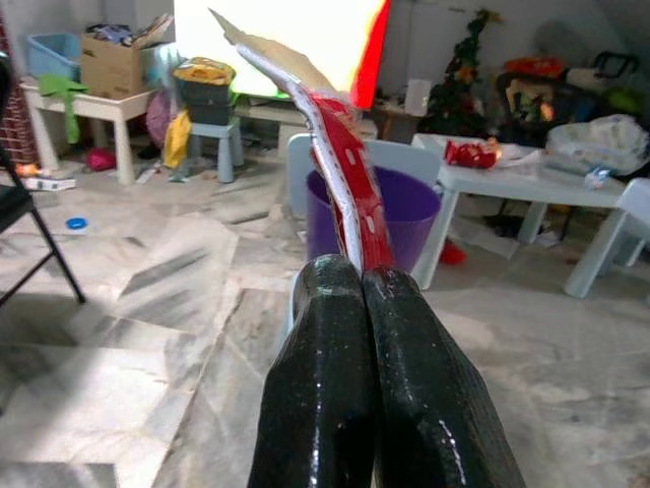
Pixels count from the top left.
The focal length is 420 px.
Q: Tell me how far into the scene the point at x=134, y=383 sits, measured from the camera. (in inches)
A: 41.4 in
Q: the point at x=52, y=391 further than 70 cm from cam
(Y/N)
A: Y
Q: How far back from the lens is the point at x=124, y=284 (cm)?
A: 137.7 cm
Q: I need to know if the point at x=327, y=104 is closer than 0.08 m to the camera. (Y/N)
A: N
